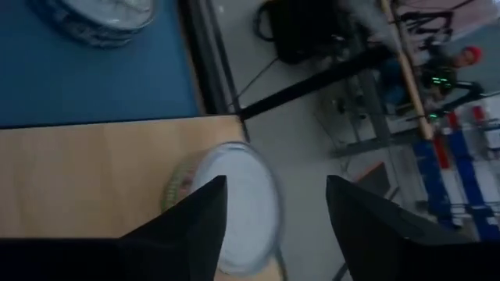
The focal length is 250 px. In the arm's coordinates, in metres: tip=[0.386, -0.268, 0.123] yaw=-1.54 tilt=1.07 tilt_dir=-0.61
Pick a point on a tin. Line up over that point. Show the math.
Tin: at (233, 194)
Spot straight below the gripper: (138, 216)
Error right in the picture ≈ 0.023 m
Error up in the picture ≈ 0.008 m
Picture right, in the arm's axes = (cos(yaw), sin(yaw)) = (cos(-1.54), sin(-1.54)) = (0.031, -1.000)
Picture up, in the arm's axes = (-sin(yaw), cos(yaw)) = (1.000, 0.031)
Move = error right * picture right + error up * picture up = 0.023 * (0.031, -1.000) + 0.008 * (1.000, 0.031) = (0.009, -0.023) m
New position = tip + move = (0.386, -0.268) + (0.009, -0.023) = (0.395, -0.291) m
Length of the move = sqrt(0.009^2 + (-0.023)^2) = 0.025 m
Lined up before moving (within 0.02 m)? 0.025 >= 0.02, so no
